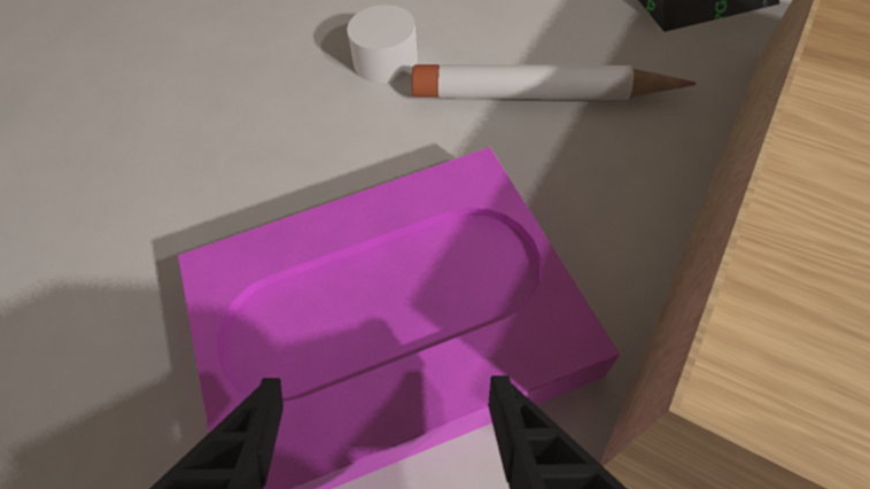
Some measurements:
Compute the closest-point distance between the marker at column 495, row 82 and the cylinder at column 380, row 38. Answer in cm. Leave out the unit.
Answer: 0.8
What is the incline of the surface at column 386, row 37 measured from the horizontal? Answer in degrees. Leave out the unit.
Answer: 0
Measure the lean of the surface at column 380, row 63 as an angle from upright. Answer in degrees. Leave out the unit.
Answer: 0
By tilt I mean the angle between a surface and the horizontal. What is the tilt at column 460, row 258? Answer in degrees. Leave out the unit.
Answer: 0
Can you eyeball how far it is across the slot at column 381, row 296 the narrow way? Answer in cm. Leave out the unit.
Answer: 5.4
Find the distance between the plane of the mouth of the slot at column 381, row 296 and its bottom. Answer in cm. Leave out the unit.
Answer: 0.6
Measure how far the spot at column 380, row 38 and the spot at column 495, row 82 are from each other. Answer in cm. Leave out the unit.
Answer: 6.7
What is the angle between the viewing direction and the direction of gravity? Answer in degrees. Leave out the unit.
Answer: 31
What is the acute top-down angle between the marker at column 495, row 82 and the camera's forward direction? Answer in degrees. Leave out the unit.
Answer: 83
